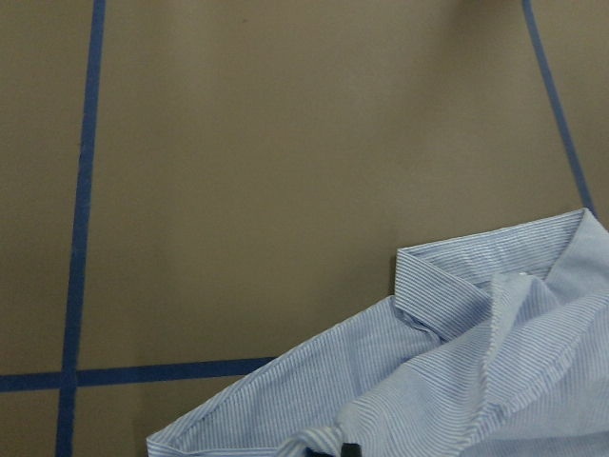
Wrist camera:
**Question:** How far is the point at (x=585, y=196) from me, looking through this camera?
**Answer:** 370 mm

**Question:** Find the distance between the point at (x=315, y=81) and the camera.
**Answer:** 370 mm

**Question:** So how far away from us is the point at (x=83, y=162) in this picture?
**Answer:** 319 mm

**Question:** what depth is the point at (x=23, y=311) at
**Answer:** 282 mm

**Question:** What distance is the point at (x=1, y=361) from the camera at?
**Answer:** 271 mm

